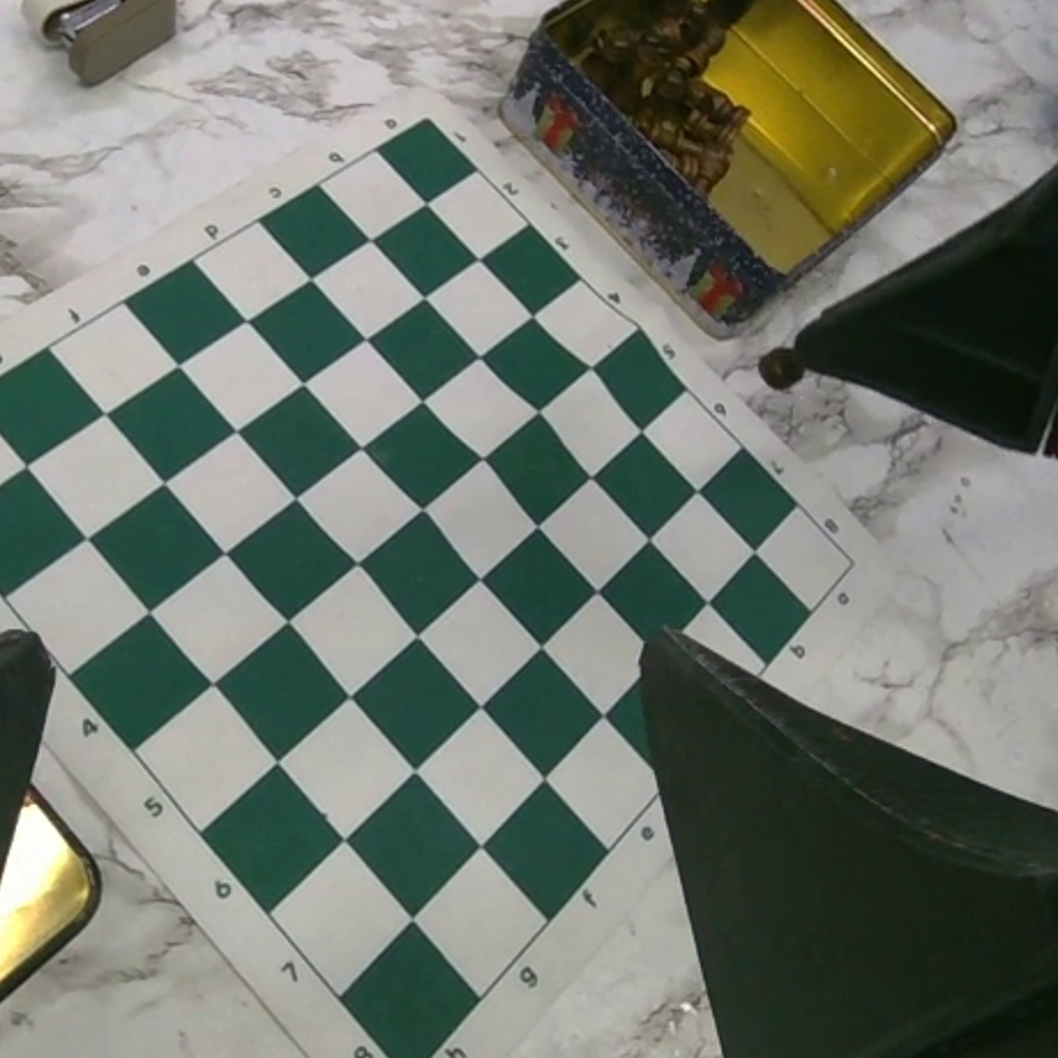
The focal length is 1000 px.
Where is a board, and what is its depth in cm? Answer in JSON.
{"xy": [342, 469], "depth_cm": 41.2}
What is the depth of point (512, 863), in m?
0.37
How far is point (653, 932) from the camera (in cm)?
37.9
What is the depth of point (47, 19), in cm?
43.3
